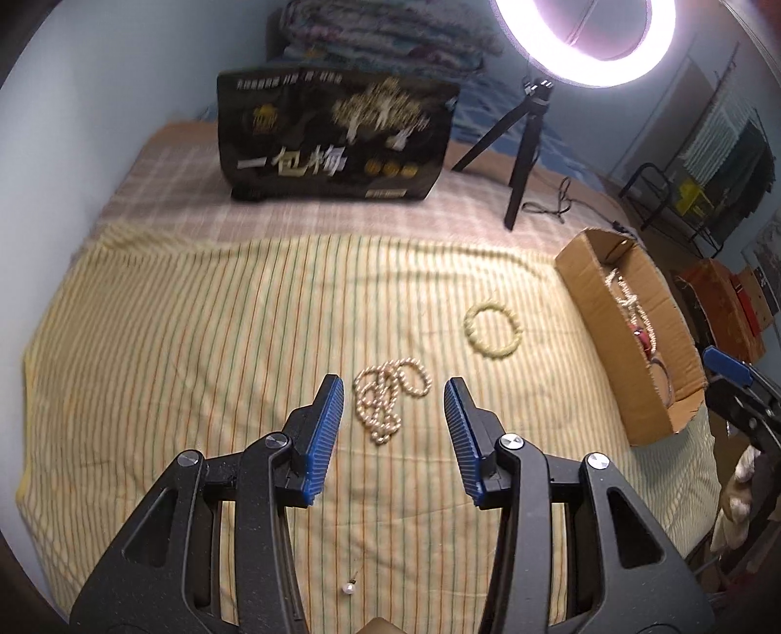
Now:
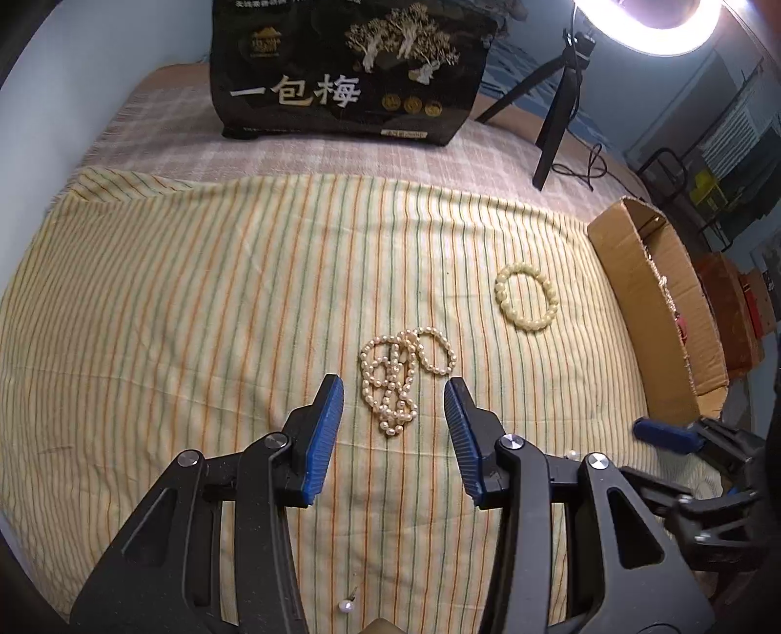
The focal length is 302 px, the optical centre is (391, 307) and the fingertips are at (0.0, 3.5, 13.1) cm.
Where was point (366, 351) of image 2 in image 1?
[358, 379]
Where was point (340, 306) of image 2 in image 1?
[337, 344]
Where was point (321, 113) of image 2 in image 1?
[315, 178]
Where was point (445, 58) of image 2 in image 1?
[416, 124]
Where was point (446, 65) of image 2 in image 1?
[418, 130]
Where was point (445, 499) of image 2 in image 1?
[428, 495]
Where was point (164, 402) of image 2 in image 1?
[199, 421]
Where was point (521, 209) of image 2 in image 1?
[489, 252]
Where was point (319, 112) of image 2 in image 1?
[313, 177]
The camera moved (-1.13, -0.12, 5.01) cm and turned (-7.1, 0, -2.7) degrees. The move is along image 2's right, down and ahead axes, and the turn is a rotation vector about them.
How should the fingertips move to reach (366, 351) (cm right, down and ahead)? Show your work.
Match in image 1: (358, 379)
Lens distortion: small
Corrected for the turn = (358, 379) rotated by (7.1, 0, 2.7) degrees = (356, 339)
Disparity in y = 339 − 351 = -12 px
Pixels from centre = 339 − 307 = 32 px
Depth = (focal length × move down − pixels from centre × move ahead) / disparity = (302 × (-0.12) − 32 × 5.01) / (-12) = (-36.24 − 160.32) / (-12) = -196.56 / (-12) = 16.4 cm
Right of the camera = (x − centre x) × depth / focal length = (366 − 391) × 16.4 / 302 = -1.4 cm
Down from the camera = (y − centre y) × depth / focal length = (351 − 307) × 16.4 / 302 = 2.4 cm
Offset = (right, down, depth) − fingertips = (-1.4, 2.4, 16.4) − (0.0, 3.5, 13.1) = (-1.4, -1.1, 3.3) cm
Would the fingertips close on that exact spot? no
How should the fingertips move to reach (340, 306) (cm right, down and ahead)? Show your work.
Match in image 1: (337, 344)
Lens distortion: small
Corrected for the turn = (337, 344) rotated by (7.1, 0, 2.7) degrees = (337, 304)
Disparity in x = 337 − 340 = -3 px, too small to triangulate
Depth ≈ 17.9 cm
Right of the camera = (x − centre x) × depth / focal length = (340 − 391) × 17.9 / 302 = -3.0 cm
Down from the camera = (y − centre y) × depth / focal length = (306 − 307) × 17.9 / 302 = -0.1 cm
Offset = (right, down, depth) − fingertips = (-3.0, -0.1, 17.9) − (0.0, 3.5, 13.1) = (-3.0, -3.6, 4.8) cm
Would the fingertips close on that exact spot? no
